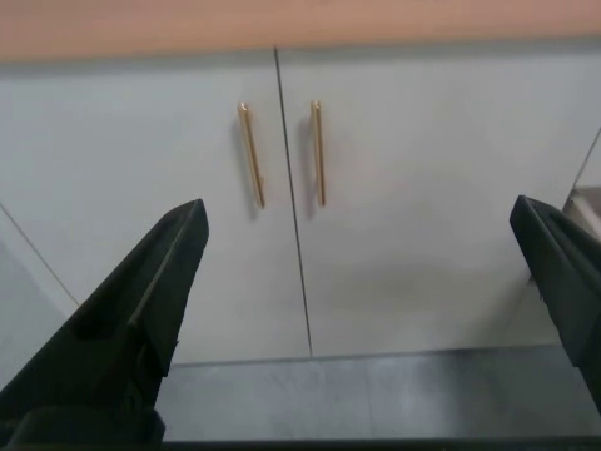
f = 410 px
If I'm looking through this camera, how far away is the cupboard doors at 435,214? I'd say 0.575m.
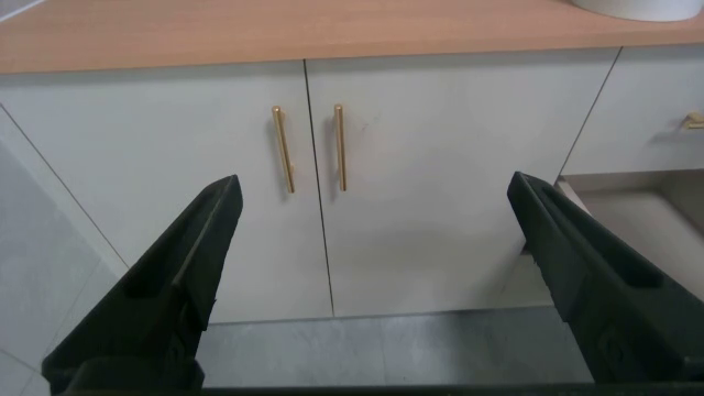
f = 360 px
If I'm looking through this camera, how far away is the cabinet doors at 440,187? I'd say 0.583m.
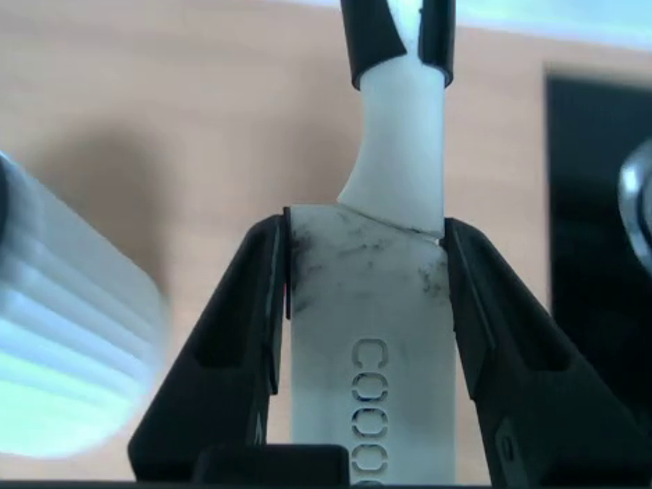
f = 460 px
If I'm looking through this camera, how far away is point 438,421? I'd say 0.138m.
